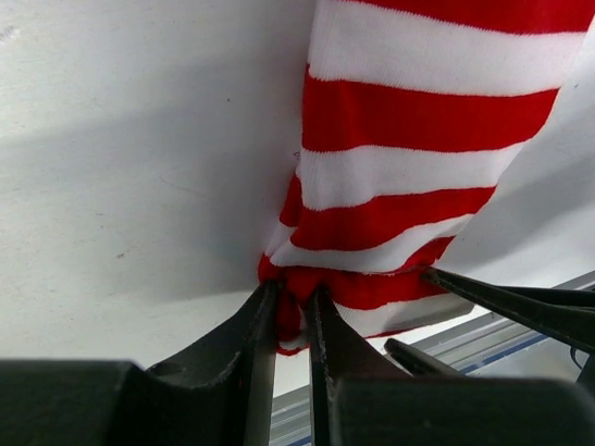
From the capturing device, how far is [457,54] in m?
0.10

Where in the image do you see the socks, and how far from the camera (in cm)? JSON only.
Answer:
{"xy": [422, 141], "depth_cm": 11.4}

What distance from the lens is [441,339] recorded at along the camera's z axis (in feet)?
0.85

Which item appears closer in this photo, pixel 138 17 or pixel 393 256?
pixel 138 17

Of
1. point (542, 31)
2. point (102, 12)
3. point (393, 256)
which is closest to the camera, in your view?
point (102, 12)

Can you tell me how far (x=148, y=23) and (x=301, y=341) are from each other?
109mm

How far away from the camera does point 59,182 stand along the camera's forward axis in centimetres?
9.6

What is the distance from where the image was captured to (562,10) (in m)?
0.10

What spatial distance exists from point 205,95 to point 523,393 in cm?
8.4

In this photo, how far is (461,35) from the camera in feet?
0.32

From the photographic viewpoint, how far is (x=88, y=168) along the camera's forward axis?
9.6 centimetres

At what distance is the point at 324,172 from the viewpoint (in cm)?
10.8

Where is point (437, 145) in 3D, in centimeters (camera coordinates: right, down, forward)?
(3.8, -2.1, 11.6)

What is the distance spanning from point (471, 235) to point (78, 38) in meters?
0.16

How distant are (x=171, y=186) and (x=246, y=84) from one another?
0.104 feet

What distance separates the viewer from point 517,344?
32.3 cm

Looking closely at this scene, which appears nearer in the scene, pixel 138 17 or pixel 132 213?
pixel 138 17

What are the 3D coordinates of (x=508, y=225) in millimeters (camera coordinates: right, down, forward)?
(95, 1, 187)
